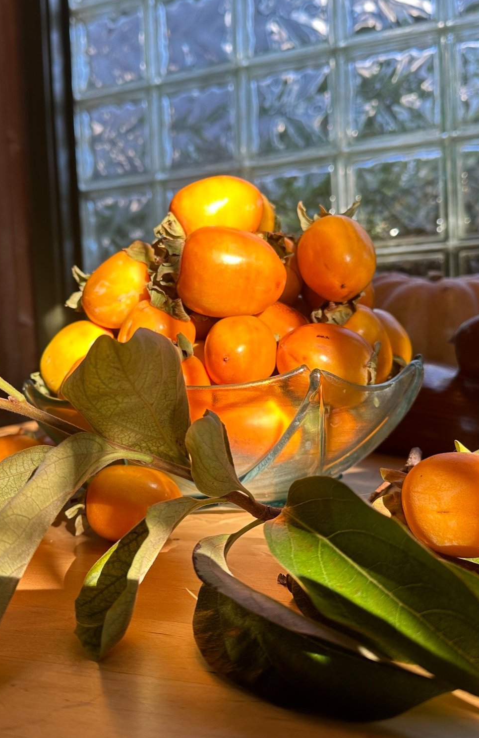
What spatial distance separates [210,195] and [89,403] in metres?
0.25

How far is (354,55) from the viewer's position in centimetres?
190

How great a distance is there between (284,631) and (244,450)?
0.68ft

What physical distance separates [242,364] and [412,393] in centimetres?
15

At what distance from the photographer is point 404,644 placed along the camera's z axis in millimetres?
236

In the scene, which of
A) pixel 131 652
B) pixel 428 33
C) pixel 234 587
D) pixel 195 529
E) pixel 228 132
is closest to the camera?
pixel 234 587

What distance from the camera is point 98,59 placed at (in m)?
2.30

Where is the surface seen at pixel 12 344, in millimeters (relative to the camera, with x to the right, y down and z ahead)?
(-777, -83, 2432)

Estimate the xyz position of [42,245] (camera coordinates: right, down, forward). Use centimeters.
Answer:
(-66, -41, 239)

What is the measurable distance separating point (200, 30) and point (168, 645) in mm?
2120

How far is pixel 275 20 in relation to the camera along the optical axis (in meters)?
2.01

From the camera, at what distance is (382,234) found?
1.94m

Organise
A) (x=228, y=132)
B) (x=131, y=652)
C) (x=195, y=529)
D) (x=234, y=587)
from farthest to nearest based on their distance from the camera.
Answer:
(x=228, y=132), (x=195, y=529), (x=131, y=652), (x=234, y=587)

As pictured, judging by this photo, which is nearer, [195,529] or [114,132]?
[195,529]

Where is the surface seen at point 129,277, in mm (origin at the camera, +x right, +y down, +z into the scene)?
(-81, -67, 524)

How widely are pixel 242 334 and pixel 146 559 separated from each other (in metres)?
0.21

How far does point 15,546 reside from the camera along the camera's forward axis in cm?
27

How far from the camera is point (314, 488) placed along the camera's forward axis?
28cm

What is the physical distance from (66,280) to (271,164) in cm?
83

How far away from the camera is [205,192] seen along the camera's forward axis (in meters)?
0.52

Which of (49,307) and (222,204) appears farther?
(49,307)

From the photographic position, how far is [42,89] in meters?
2.31

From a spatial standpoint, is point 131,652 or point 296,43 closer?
point 131,652
